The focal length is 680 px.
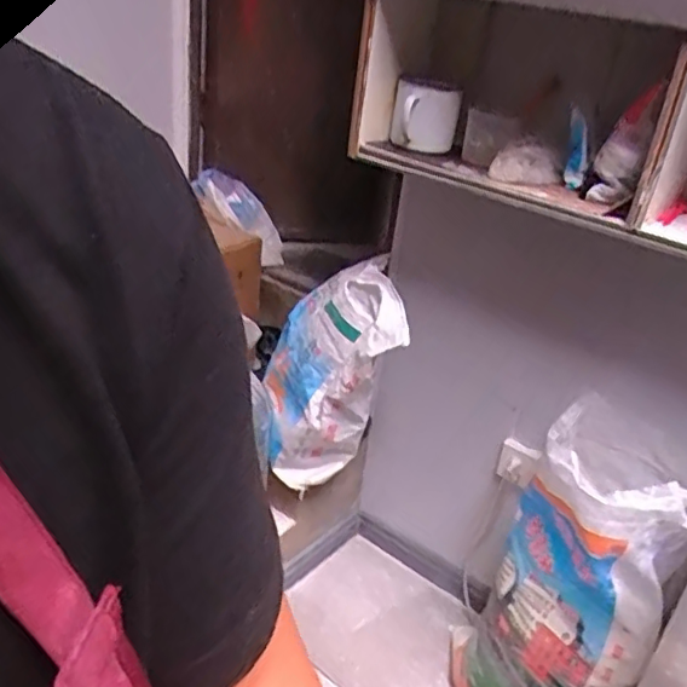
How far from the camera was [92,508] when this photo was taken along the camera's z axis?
0.609ft

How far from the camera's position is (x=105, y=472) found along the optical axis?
0.186 metres

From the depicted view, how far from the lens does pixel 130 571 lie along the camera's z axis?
19.6 centimetres

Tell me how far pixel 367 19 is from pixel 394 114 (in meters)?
0.174

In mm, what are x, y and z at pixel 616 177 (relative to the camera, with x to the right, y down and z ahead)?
(425, -259, 1063)

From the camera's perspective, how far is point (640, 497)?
43.09 inches

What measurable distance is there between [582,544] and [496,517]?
0.528m

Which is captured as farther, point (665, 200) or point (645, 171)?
point (665, 200)

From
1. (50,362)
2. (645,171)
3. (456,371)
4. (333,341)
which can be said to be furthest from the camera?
(456,371)

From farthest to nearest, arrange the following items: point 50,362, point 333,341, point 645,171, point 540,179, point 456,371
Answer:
point 456,371 > point 333,341 > point 540,179 > point 645,171 > point 50,362

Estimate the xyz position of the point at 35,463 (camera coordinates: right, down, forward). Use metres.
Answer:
(-0.081, 0.032, 0.179)

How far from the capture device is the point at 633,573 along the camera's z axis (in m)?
1.138

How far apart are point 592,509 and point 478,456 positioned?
1.960ft

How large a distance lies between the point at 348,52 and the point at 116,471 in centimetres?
171.3

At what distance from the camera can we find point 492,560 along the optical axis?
169.0 centimetres

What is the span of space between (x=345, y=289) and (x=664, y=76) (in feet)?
2.276

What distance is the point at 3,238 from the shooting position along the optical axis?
0.173 metres

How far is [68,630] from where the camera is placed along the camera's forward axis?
17.5cm

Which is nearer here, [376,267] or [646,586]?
[646,586]

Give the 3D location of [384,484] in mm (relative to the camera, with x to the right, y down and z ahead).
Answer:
(112, 391, 1893)

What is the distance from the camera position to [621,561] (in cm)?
111.8

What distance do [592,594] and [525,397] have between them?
0.479 metres

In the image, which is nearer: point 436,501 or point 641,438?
point 641,438
